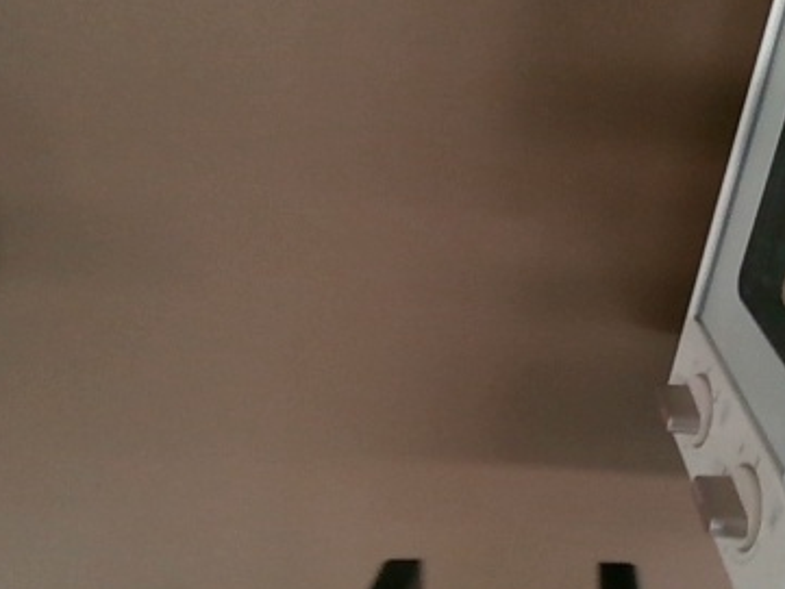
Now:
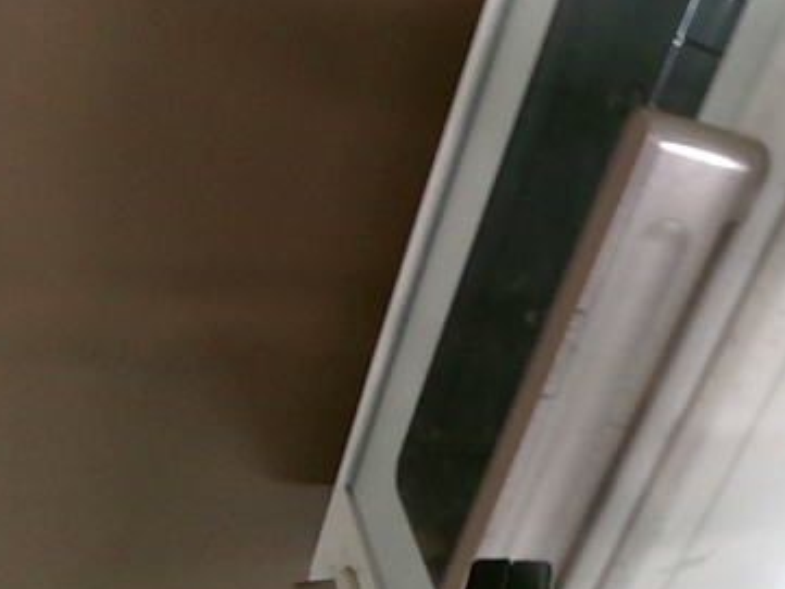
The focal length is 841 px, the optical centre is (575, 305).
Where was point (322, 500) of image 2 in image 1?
[674, 340]
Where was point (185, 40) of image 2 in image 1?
out of view
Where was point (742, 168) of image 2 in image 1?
out of view
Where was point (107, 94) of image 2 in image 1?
[531, 4]
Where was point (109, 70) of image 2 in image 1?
out of view
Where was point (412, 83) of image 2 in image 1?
out of view
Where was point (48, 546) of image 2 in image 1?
[479, 364]
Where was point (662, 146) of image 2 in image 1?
out of view
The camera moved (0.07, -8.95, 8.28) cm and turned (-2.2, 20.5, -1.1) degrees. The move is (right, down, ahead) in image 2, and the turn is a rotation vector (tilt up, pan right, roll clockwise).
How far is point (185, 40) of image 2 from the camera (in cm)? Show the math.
Same point in image 1: out of view, so can't triangulate
Depth by eye ~ 27.8 cm
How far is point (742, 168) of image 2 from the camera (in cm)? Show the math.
Same point in image 1: out of view, so can't triangulate
Depth by eye ~ 16.0 cm
